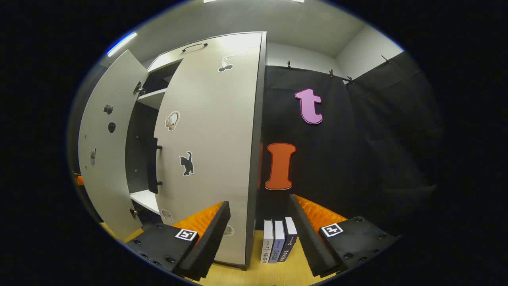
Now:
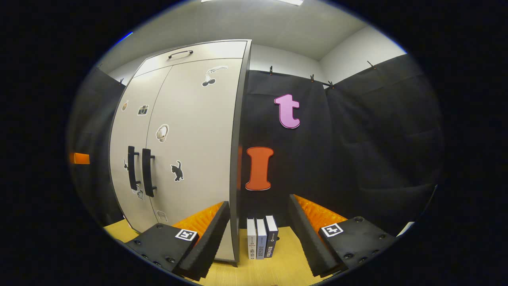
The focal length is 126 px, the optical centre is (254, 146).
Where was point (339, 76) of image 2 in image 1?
[357, 71]
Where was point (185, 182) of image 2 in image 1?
[195, 176]
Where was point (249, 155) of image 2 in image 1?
[269, 152]
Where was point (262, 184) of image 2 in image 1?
[283, 183]
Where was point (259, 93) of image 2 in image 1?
[279, 88]
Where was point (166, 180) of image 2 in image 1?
[174, 175]
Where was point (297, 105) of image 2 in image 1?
[318, 99]
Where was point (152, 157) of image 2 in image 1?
[159, 148]
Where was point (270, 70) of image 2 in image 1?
[288, 66]
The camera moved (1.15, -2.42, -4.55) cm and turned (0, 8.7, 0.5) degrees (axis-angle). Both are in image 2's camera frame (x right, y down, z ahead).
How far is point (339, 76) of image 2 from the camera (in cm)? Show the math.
In image 1: (357, 71)
Lens distortion: too large to triangulate
Depth ≈ 103.6 cm
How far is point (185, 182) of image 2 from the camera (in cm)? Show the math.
In image 1: (195, 176)
Lens distortion: too large to triangulate
Depth ≈ 26.1 cm
